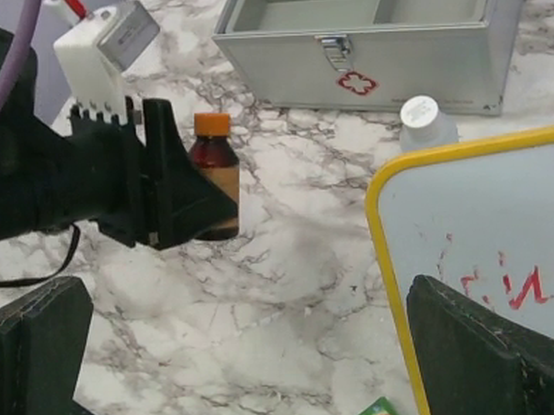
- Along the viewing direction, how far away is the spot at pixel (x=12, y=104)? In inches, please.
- About 10.6 inches.
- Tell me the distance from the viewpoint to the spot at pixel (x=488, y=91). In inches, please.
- About 18.9 inches.
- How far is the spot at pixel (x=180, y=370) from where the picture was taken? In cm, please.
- About 52.7 centimetres.
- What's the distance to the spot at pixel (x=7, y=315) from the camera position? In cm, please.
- About 10.9 centimetres.
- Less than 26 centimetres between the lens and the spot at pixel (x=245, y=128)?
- No.
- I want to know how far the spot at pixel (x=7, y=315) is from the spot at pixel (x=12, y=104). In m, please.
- About 0.192 metres.
